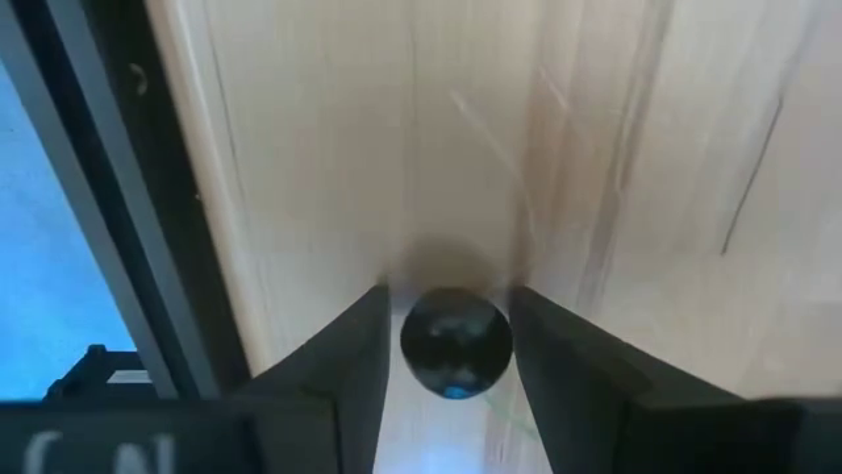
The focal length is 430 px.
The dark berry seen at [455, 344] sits 20 mm from the gripper's fingertips.
